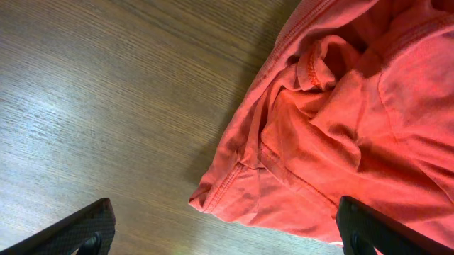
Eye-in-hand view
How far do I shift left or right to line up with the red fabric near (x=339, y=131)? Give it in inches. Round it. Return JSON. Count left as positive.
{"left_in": -4}
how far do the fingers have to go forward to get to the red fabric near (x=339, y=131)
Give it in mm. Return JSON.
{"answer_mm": 101}
